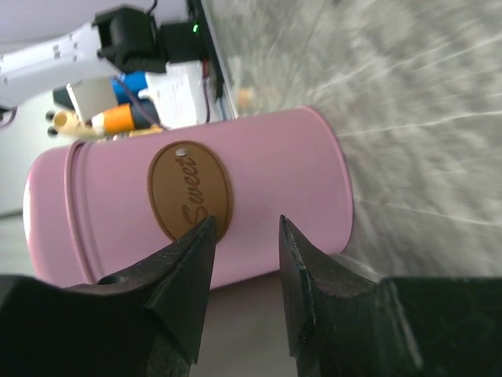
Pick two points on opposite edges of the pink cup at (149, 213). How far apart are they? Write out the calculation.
Real size ≈ 16.8 cm
Edge pixels: (26, 233), (349, 183)
Size in pixels = √((349 − 26)² + (233 − 183)²) = 327 px
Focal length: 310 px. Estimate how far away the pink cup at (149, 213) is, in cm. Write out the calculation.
Depth = focal length × real size / size in pixels = 310 × 16.8 / 327 = 15.9 cm
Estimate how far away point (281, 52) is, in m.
0.223
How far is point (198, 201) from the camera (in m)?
0.154
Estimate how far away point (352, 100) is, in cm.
15.2
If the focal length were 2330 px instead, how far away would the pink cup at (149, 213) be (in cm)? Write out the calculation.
Depth = focal length × real size / size in pixels = 2330 × 16.8 / 327 = 119.7 cm
